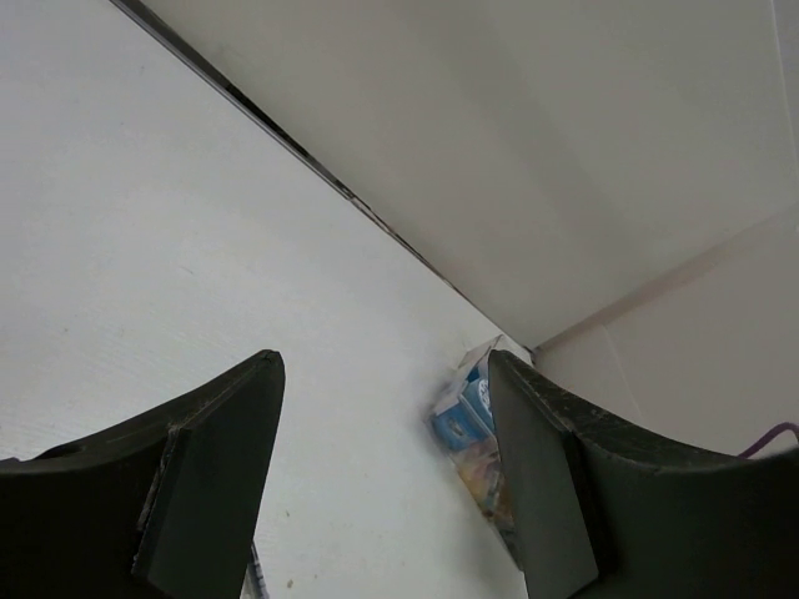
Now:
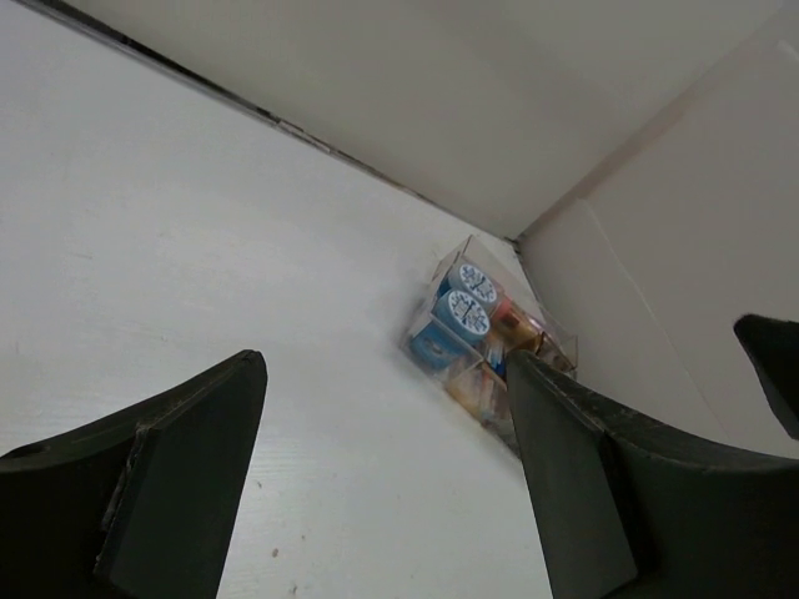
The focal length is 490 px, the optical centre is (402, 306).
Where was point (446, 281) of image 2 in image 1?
[476, 369]
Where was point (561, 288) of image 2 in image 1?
hidden
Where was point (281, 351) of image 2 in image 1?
[322, 398]
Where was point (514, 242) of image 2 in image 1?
[531, 353]
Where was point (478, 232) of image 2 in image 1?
[504, 334]
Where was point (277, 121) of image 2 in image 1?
[350, 196]
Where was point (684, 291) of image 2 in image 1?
[690, 431]
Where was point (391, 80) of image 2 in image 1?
[457, 185]
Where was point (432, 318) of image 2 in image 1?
[461, 399]
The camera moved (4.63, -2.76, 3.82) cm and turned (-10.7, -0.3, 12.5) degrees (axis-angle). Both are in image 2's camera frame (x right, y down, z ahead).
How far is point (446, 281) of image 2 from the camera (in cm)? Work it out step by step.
Match in image 1: (476, 369)
Lens distortion: small
With the camera's turn undone = (476, 369) rotated by (10.7, 0.3, -12.5) degrees = (480, 260)
Disparity in x = 480 − 446 = 34 px
Pixels from centre = 480 − 402 = 78 px
Depth = (focal length × move right − pixels from centre × move ahead) / disparity = (490 × 4.63 − 78 × 3.82) / 34 = (2268.7 − 297.96) / 34 = 1970.74 / 34 = 58.0 cm
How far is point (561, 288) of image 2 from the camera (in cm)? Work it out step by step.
Match in image 1: hidden, so can't triangulate
Depth by eye ≈ 94.0 cm
